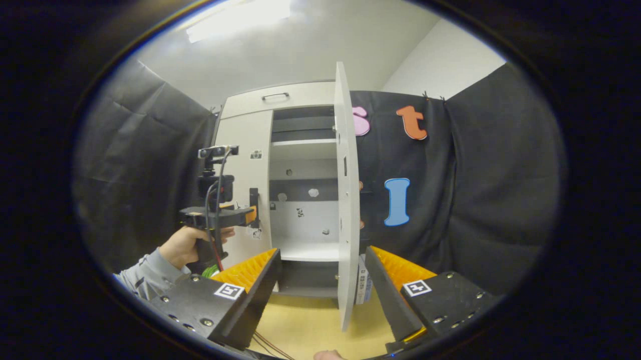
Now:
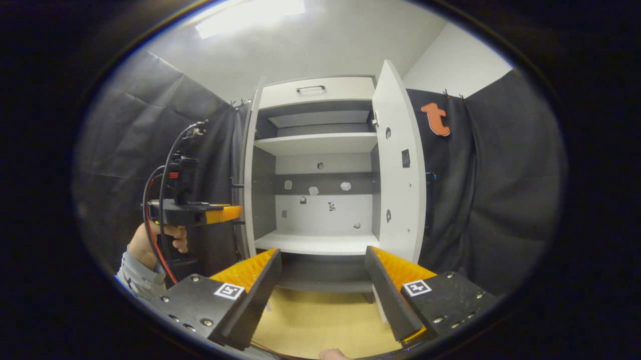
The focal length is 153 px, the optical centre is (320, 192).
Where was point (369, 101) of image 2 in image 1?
[332, 106]
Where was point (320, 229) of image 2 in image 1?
[290, 235]
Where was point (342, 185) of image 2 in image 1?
[310, 191]
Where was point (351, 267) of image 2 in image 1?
[323, 273]
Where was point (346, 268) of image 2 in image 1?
[317, 274]
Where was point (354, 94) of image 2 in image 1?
[318, 100]
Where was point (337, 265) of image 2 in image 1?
[307, 270]
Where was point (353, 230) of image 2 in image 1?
[322, 236]
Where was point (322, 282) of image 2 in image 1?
[291, 287]
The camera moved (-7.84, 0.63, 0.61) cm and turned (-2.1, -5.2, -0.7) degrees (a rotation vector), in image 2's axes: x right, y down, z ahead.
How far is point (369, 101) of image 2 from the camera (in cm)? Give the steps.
In image 1: (332, 106)
Lens distortion: too large to triangulate
Depth by eye ≈ 37.8 cm
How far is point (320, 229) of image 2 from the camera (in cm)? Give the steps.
In image 1: (290, 235)
Lens distortion: too large to triangulate
Depth by eye ≈ 66.2 cm
